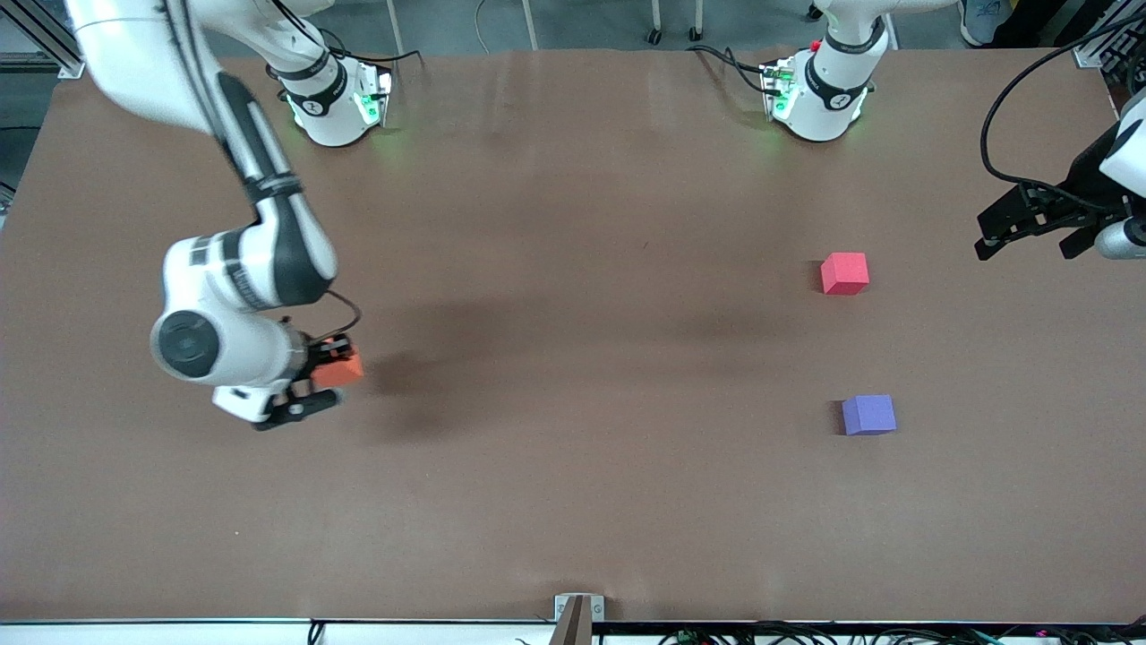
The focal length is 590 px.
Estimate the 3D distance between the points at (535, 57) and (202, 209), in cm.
79.6
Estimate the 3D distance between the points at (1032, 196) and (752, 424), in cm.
61.2
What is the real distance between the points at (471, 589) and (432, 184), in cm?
79.6
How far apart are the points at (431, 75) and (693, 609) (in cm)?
121.9
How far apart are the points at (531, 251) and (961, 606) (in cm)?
96.3
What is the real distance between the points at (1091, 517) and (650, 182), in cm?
97.8
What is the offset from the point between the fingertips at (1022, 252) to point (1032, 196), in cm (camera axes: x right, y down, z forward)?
-6.3, -3.9, -9.4
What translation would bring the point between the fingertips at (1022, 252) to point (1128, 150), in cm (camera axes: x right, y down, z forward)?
-7.1, -5.1, -19.6
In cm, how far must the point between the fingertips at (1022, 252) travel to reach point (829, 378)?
49.2
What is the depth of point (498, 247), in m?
1.202
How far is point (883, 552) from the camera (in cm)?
98.4
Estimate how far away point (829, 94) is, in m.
1.164
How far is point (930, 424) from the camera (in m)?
1.057
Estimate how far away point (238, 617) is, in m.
0.967
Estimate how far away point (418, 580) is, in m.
0.981
